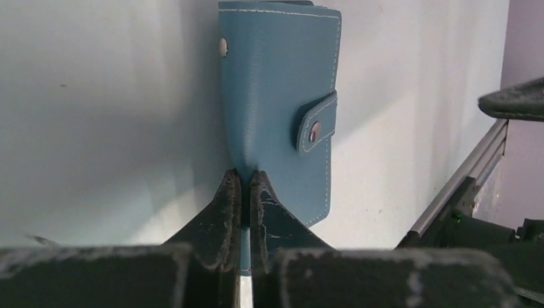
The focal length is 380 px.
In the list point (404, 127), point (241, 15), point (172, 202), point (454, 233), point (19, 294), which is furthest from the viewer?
point (454, 233)

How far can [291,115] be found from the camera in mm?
155

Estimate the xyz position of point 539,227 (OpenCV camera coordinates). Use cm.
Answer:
(26.1, 7.2, 38.3)

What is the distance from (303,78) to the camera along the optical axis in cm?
15.5

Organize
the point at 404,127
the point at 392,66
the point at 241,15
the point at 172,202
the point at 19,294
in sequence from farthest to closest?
the point at 404,127 > the point at 392,66 > the point at 172,202 > the point at 241,15 > the point at 19,294

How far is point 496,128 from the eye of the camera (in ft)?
1.925

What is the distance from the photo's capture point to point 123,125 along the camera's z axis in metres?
0.124

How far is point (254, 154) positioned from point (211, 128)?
0.98 inches

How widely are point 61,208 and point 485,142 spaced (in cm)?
56.5

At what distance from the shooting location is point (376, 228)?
30.6 centimetres

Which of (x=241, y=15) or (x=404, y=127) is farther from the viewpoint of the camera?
(x=404, y=127)

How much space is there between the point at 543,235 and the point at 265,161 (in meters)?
0.349

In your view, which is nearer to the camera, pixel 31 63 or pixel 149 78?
pixel 31 63

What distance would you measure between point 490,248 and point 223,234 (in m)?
0.380

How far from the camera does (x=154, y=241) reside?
143mm

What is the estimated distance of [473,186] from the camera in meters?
0.503

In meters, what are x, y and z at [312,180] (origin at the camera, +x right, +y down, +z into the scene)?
(0.019, 0.013, 0.183)

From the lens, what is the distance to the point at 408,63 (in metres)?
0.295

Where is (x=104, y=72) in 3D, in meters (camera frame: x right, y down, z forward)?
(-0.053, -0.026, 0.115)

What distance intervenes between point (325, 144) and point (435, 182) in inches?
10.42

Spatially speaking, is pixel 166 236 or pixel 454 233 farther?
pixel 454 233

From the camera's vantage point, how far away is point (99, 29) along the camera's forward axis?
111mm

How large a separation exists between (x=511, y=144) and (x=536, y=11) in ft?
0.714
